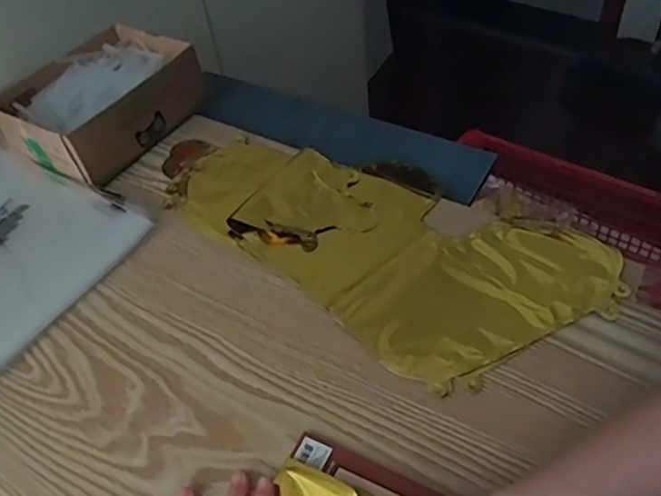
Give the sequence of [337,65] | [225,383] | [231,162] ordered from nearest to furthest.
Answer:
[225,383]
[231,162]
[337,65]

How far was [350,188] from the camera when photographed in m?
0.607

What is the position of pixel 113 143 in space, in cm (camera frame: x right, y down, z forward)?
(-22.9, -11.1, 67.0)

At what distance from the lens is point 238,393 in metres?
0.468

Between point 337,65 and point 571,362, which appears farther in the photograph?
point 337,65

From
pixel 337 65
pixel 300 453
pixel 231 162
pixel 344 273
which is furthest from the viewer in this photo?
pixel 337 65

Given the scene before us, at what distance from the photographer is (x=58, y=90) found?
681 mm

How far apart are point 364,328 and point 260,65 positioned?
112.7 cm

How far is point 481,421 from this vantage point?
1.419 feet

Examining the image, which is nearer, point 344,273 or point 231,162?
point 344,273

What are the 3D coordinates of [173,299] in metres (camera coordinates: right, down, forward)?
(-0.134, 0.044, 0.540)

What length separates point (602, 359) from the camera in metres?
0.456

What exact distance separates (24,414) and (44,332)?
7.6 cm

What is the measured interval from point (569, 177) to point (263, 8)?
2.668ft

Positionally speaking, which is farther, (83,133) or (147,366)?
(83,133)

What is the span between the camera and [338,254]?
552 millimetres

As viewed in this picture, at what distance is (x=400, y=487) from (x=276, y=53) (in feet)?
4.140

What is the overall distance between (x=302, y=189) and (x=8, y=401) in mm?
300

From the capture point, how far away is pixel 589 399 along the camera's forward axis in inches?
17.07

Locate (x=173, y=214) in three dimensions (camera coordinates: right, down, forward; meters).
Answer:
(-0.152, -0.032, 0.610)

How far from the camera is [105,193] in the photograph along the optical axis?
0.625 m

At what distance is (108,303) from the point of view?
54.4cm

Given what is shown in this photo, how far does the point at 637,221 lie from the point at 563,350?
0.642 meters
